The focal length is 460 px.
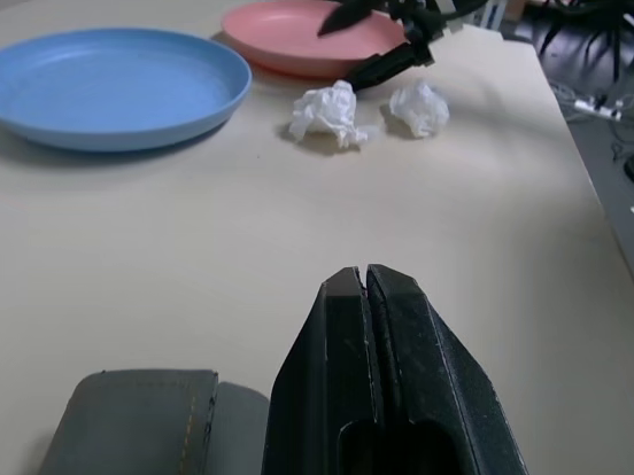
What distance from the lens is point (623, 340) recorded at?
217mm

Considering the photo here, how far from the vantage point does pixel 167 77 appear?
0.369m

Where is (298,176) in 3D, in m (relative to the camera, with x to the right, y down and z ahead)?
(-0.012, -0.040, 0.297)

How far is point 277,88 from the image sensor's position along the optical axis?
391mm

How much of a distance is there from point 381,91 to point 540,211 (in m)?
0.185

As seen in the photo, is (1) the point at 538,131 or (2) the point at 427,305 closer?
(2) the point at 427,305

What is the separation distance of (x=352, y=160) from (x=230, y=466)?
0.232 m

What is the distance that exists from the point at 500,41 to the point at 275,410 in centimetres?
63.3

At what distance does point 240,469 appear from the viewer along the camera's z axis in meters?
0.124

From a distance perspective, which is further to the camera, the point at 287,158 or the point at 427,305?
the point at 287,158

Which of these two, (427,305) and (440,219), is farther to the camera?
(440,219)

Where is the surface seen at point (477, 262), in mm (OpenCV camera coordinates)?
(88, 14, 249)

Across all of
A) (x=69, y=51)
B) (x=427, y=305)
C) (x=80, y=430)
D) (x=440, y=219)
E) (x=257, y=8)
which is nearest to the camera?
(x=427, y=305)

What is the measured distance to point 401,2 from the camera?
1.160 feet

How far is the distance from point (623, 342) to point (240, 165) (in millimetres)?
236

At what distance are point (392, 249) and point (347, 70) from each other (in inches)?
8.44

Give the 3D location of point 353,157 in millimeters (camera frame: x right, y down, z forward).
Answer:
(26, -56, 321)

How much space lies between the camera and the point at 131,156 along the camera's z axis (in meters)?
0.293

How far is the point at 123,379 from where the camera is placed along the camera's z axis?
14.2cm

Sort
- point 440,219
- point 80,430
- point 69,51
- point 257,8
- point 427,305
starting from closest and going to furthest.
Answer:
1. point 427,305
2. point 80,430
3. point 440,219
4. point 69,51
5. point 257,8

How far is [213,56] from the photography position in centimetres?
38.6

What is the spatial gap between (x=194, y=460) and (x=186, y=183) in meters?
0.187

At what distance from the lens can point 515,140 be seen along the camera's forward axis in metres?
0.365
